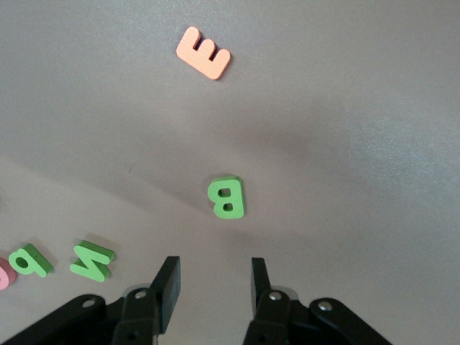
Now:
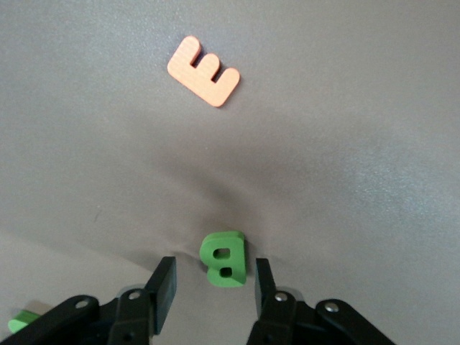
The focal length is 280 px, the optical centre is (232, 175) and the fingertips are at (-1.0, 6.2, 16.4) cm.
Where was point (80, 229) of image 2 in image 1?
[119, 178]
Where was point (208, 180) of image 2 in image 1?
[212, 137]
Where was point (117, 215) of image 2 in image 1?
[146, 167]
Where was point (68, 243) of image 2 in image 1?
[111, 188]
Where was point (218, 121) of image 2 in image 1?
[216, 91]
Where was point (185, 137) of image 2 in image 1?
[192, 104]
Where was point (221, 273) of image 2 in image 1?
[225, 208]
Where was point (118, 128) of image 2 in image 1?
[142, 100]
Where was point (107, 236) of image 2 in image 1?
[139, 182]
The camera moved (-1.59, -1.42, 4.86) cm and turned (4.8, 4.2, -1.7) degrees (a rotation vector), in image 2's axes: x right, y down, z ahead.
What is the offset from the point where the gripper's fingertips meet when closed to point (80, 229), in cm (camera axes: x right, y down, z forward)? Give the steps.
In image 1: (119, 178)
Lens distortion: small
With the camera's turn undone = (119, 178) rotated by (-4.8, -4.2, 1.7) degrees = (93, 198)
Parallax in y = 198 - 229 = -31 px
Pixels from centre = 198 - 175 = 23 px
Depth = (focal length * move down - pixels from centre * move ahead) / parallax = (280 * (-1.42) - 23 * 4.86) / (-31) = (-397.6 - 111.78) / (-31) = -509.38 / (-31) = 16.4 cm
Right of the camera = (x - centre x) * depth / focal length = (80 - 232) * 16.4 / 280 = -8.9 cm
Down from the camera = (y - centre y) * depth / focal length = (229 - 175) * 16.4 / 280 = 3.2 cm
Offset = (right, down, depth) - fingertips = (-8.9, 3.2, 16.4) - (-1.0, 6.2, 16.4) = (-7.9, -3.0, 0.0) cm
Is that point where the fingertips would close? no
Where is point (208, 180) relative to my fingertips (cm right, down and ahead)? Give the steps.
In image 1: (212, 137)
Lens distortion: small
With the camera's turn undone = (212, 137) rotated by (-4.8, -4.2, 1.7) degrees = (192, 160)
Parallax in y = 160 - 180 = -20 px
Pixels from centre = 160 - 175 = -15 px
Depth = (focal length * move down - pixels from centre * move ahead) / parallax = (280 * (-1.42) - (-15) * 4.86) / (-20) = (-397.6 - (-72.9)) / (-20) = -324.7 / (-20) = 16.2 cm
Right of the camera = (x - centre x) * depth / focal length = (208 - 232) * 16.2 / 280 = -1.4 cm
Down from the camera = (y - centre y) * depth / focal length = (180 - 175) * 16.2 / 280 = 0.3 cm
Offset = (right, down, depth) - fingertips = (-1.4, 0.3, 16.2) - (-1.0, 6.2, 16.4) = (-0.4, -5.9, -0.2) cm
Is that point where the fingertips would close? no
